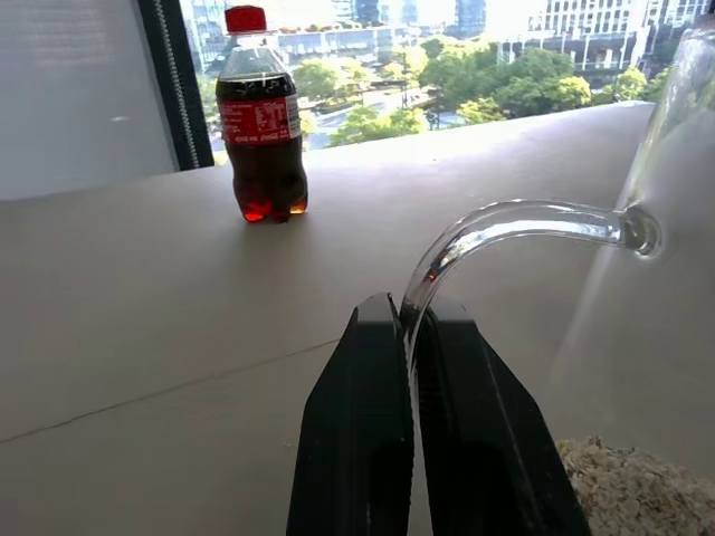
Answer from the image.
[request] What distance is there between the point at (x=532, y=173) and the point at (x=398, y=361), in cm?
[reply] Roughly 39.8 cm
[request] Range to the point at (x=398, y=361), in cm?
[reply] Roughly 7.1 cm
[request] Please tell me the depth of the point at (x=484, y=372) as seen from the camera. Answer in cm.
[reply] Roughly 6.9 cm
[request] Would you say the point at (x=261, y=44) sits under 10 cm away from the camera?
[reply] No
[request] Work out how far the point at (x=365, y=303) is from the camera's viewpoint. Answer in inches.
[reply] Roughly 3.4 in
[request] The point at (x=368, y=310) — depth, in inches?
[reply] Roughly 3.3 in
